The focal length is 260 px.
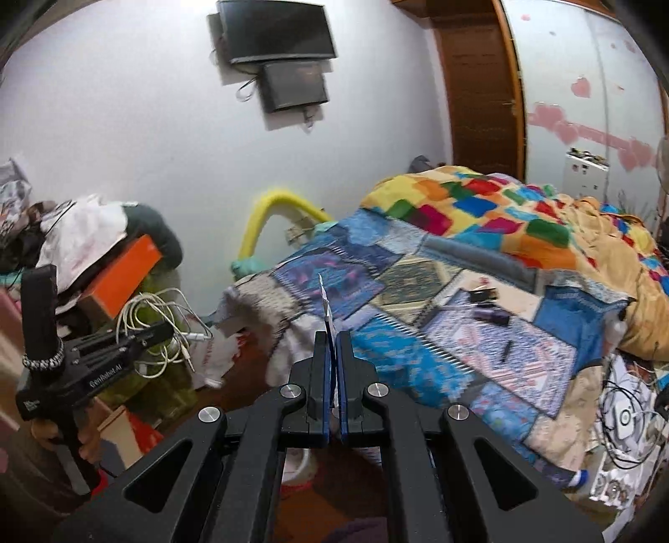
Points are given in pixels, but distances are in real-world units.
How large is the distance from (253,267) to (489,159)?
8.845ft

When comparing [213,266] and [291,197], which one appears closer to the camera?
[213,266]

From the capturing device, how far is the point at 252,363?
108.4 centimetres

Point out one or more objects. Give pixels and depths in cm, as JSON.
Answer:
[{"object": "bright checked blanket", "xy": [473, 205], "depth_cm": 81.5}, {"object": "bed", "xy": [460, 293], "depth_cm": 52.7}]

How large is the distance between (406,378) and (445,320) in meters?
0.15

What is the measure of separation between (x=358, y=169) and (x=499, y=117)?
179.5 cm

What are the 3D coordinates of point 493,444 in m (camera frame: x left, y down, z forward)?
(-0.046, 0.046, 0.049)

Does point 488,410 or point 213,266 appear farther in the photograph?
point 213,266

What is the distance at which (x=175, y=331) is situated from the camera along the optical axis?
22.5 centimetres

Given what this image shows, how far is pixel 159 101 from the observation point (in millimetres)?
757

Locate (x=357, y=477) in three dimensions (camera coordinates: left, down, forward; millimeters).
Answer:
(-95, 623, 618)

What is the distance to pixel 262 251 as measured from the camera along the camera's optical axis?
1.40 meters

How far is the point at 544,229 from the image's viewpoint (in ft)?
1.72

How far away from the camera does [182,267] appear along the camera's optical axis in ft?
3.66

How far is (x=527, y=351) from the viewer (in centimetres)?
35.7

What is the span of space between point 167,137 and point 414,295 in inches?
45.51

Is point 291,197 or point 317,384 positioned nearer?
point 317,384

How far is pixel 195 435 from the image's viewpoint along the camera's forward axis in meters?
0.06
